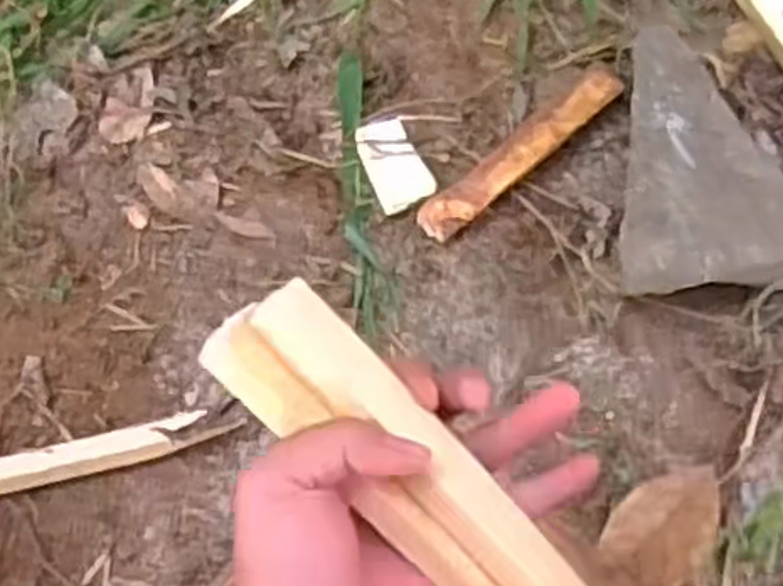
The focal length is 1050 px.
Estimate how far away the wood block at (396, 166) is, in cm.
76.5
